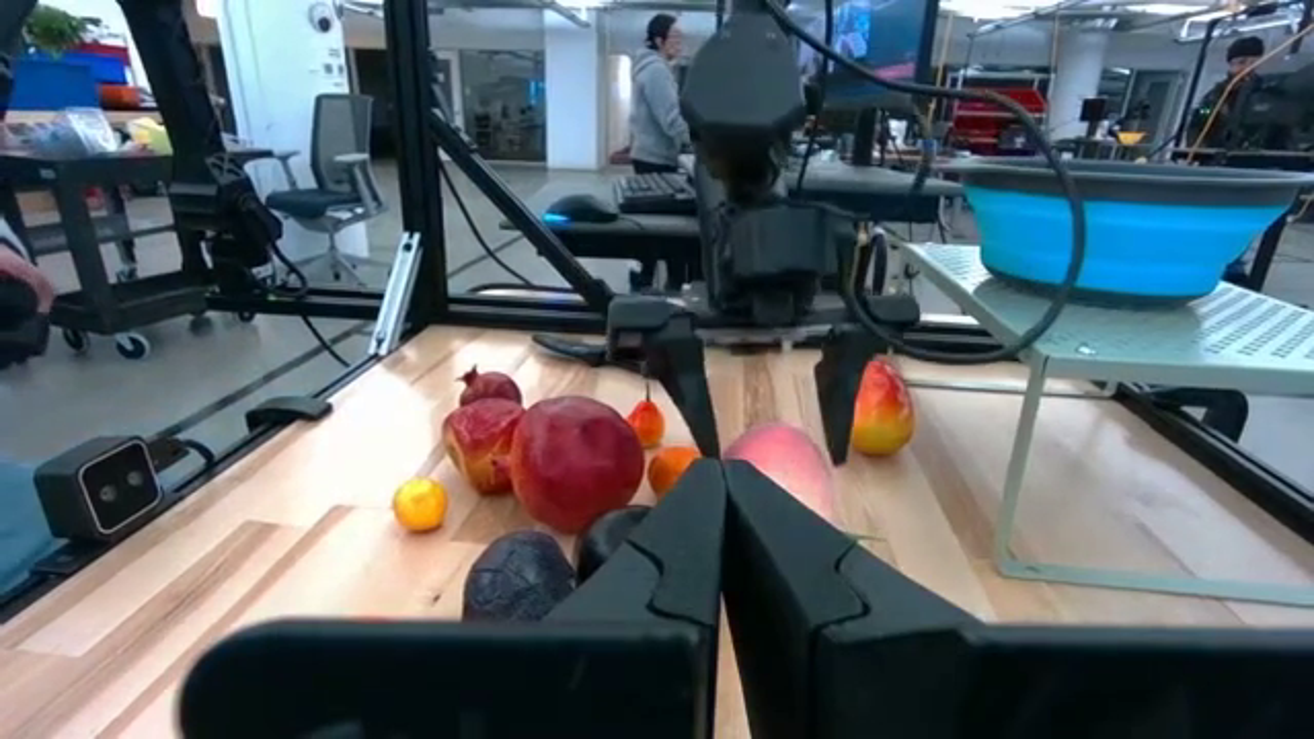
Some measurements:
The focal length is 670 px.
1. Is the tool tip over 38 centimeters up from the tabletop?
No.
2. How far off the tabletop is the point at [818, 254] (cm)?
17.7
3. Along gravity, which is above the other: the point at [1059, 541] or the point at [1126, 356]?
point at [1126, 356]
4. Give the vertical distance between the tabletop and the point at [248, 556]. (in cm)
0.0
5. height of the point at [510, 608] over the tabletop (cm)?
4.6
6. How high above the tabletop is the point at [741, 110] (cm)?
24.3
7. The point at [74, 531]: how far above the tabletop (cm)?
1.6
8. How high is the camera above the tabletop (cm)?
24.5
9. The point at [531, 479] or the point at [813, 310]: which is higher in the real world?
point at [813, 310]
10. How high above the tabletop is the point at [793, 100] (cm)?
24.9
